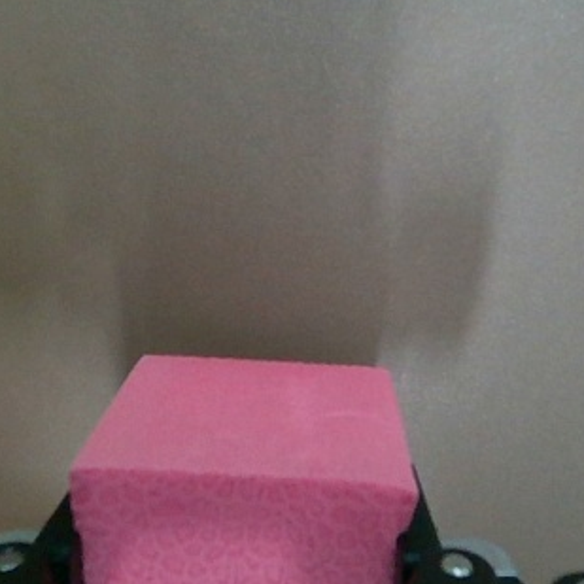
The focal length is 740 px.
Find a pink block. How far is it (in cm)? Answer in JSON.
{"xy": [246, 490], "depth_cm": 12.3}
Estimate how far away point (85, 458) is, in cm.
12.6
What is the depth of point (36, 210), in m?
0.19
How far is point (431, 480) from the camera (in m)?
0.20
